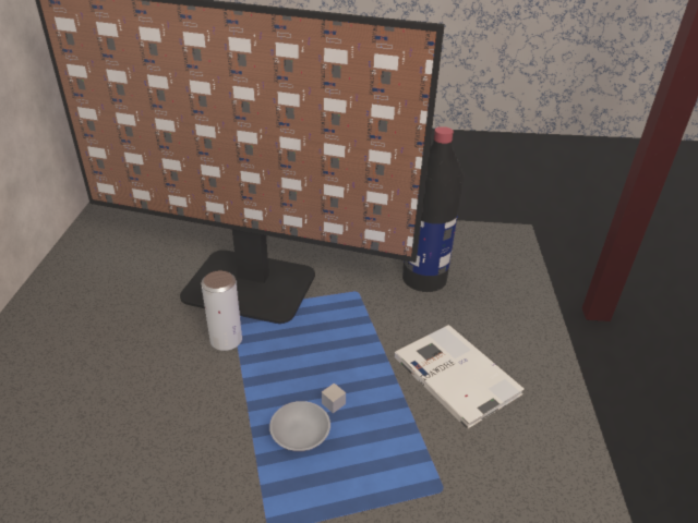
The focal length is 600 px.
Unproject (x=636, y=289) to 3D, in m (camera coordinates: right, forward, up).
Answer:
(1.126, 2.329, -0.109)

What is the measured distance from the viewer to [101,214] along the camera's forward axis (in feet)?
4.340

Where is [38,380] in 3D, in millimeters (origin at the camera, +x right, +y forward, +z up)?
(-485, 933, -187)

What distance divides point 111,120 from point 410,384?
2.148 ft

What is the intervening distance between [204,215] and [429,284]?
0.432 m

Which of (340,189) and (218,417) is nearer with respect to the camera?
(218,417)

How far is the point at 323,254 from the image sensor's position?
48.19 inches

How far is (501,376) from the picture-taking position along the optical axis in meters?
0.949

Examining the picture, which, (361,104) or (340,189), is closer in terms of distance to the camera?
(361,104)

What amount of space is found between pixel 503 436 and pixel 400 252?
1.074 ft

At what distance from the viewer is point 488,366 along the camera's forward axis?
0.966 meters

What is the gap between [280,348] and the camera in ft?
3.294

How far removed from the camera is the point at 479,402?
0.905 meters

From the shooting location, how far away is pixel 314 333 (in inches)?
40.70

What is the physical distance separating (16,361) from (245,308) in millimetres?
375

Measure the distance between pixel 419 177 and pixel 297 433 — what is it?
16.51 inches

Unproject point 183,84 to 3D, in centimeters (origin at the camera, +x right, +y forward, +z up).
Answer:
(-25.3, 91.5, 27.2)

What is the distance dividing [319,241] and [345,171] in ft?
0.486

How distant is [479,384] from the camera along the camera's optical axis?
0.935m

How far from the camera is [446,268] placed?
3.679ft
